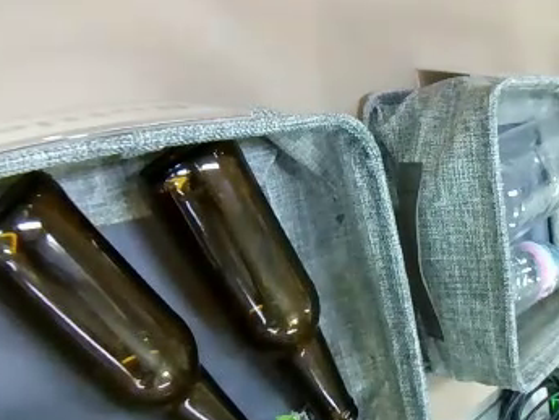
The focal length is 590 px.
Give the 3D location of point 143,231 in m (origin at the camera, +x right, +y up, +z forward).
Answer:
(-0.072, -0.010, 0.307)

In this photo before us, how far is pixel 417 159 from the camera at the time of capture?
377 millimetres

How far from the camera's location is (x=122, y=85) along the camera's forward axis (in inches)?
12.61

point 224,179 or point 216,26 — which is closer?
point 224,179

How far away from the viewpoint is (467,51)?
542 mm

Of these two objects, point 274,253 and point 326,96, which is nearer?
point 274,253

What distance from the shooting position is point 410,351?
1.093 ft

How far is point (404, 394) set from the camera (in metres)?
0.343

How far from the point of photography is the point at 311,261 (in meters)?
0.368

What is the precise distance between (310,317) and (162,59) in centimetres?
17.2

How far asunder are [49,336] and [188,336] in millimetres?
70

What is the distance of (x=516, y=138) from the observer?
53.2cm

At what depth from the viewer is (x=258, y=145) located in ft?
1.110

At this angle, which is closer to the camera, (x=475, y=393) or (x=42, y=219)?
(x=42, y=219)

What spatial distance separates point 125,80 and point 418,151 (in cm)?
19.0

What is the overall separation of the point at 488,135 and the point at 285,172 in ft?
0.412

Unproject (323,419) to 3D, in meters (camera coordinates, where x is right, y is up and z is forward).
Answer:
(0.025, -0.129, 0.347)

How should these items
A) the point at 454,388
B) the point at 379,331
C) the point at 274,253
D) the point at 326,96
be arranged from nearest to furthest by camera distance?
the point at 274,253
the point at 379,331
the point at 326,96
the point at 454,388

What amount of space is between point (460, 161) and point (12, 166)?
0.261 metres

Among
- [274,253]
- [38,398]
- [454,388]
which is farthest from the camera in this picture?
[454,388]

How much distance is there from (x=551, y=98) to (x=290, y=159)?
300mm

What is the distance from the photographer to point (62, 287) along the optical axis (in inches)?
9.36

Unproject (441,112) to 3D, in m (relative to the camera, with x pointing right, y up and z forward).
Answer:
(0.104, 0.065, 0.370)
